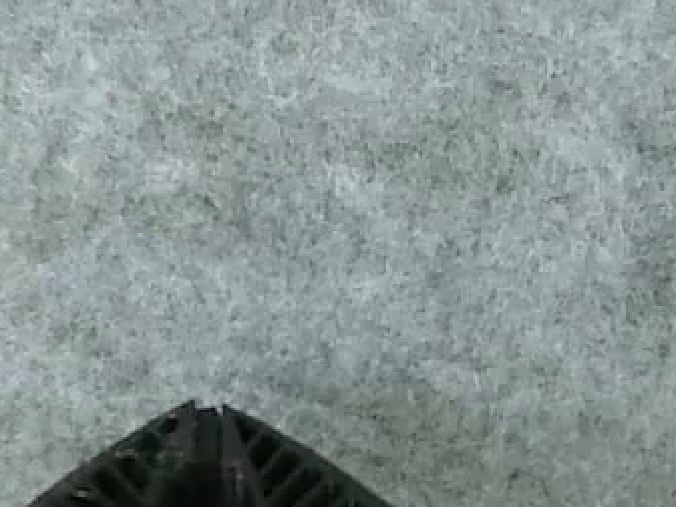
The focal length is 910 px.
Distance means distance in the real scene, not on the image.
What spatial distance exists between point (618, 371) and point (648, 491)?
0.062 feet

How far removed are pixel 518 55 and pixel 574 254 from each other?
0.034m

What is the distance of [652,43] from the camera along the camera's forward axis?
15.6cm

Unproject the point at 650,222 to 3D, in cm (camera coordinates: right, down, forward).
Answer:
(5.0, -0.5, 15.0)

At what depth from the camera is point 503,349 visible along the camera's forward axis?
14.4 cm

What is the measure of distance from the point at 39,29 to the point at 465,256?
0.079 m

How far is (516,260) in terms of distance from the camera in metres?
0.147

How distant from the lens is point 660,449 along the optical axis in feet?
0.467

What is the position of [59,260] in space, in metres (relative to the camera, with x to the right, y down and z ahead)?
(-0.045, 0.001, 0.145)

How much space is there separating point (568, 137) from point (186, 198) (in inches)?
2.46

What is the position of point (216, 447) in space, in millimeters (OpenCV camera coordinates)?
(-17, 27, 123)

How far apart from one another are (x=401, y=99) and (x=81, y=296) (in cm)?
6.1

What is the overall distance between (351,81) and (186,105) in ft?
0.089

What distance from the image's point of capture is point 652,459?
0.466 ft

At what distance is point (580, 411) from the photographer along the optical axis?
0.143 metres

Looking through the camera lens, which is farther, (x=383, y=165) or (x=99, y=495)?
(x=383, y=165)

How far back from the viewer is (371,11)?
0.506 ft

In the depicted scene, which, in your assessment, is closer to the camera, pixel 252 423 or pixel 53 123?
pixel 252 423

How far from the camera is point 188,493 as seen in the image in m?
0.116

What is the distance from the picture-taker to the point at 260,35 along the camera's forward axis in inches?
6.00
